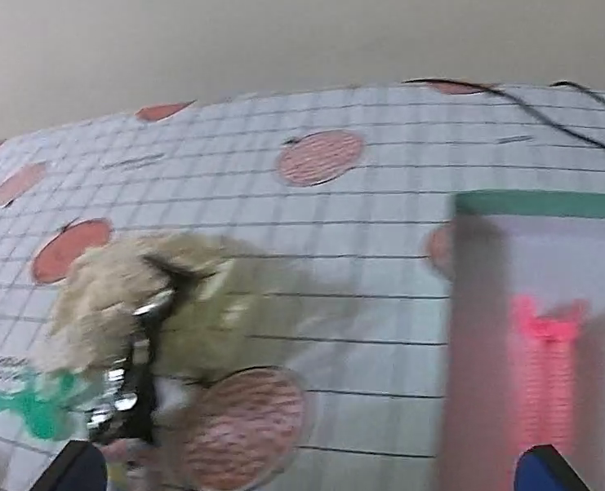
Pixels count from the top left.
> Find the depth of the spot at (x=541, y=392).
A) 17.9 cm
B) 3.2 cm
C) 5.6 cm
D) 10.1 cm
A
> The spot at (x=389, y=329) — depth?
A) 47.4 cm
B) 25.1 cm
B
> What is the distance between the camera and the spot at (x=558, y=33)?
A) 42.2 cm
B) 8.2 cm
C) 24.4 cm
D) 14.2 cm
A
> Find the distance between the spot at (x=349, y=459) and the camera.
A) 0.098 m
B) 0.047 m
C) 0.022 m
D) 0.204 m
D
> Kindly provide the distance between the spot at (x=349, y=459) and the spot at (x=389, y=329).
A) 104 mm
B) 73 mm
B
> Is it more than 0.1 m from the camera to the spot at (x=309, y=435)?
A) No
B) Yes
B
